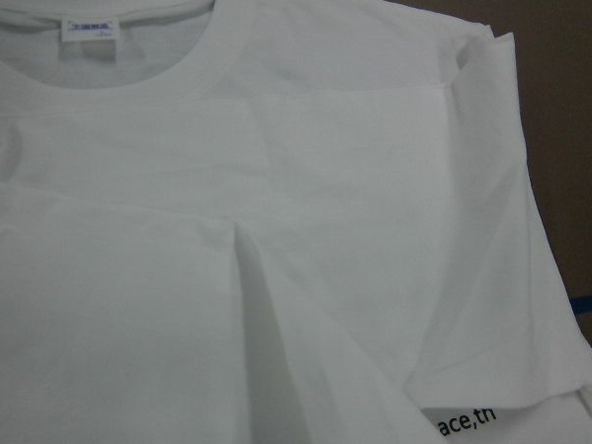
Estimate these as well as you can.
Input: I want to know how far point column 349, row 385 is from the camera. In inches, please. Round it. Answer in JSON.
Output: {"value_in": 9}
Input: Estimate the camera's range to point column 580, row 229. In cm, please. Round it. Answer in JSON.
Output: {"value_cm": 30}
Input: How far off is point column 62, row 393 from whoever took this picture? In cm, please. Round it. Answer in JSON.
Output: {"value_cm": 20}
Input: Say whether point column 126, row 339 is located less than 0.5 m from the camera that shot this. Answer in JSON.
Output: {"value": true}
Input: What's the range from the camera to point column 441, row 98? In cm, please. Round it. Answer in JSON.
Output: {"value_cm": 31}
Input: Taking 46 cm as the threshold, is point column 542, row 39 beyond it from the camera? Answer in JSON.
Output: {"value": false}
